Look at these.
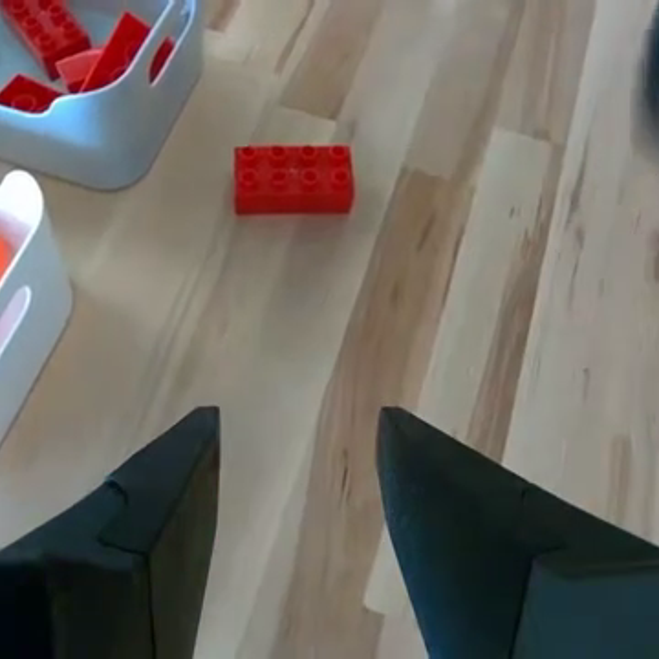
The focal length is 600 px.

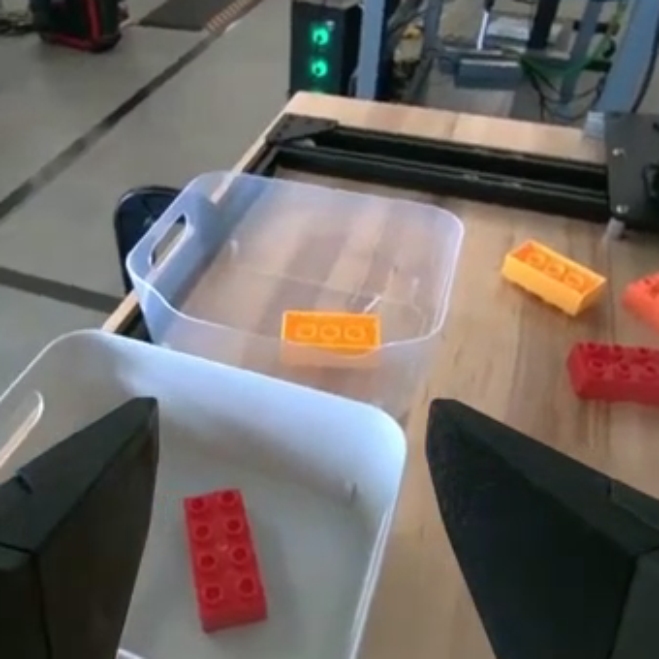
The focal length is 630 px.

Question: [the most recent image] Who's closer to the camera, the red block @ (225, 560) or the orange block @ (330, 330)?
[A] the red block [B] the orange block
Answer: [A] the red block

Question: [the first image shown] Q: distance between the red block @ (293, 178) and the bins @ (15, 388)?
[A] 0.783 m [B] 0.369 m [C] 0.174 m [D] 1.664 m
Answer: [C] 0.174 m

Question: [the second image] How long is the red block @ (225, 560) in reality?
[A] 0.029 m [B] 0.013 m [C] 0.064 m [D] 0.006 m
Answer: [C] 0.064 m

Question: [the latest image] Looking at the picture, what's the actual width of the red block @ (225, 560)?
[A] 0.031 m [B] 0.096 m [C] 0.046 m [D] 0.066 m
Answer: [A] 0.031 m

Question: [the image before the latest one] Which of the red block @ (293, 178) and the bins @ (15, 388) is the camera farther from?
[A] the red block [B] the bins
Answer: [A] the red block

